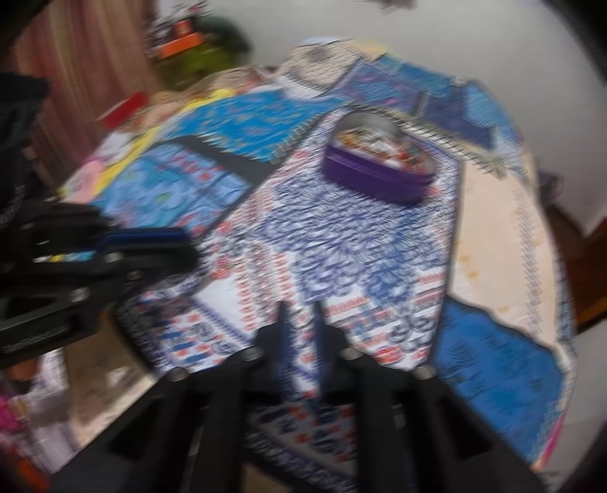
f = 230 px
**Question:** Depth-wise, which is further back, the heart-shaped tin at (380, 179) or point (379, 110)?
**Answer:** point (379, 110)

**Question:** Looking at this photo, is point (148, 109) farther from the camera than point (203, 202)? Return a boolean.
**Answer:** true

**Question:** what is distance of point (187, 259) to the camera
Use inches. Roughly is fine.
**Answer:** 5 inches

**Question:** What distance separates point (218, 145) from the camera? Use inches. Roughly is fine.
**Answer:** 9 inches

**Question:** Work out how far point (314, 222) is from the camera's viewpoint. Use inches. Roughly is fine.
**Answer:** 6 inches

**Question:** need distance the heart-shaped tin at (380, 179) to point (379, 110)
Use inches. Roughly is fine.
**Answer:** 7 inches

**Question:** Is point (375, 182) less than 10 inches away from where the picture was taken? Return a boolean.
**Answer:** true

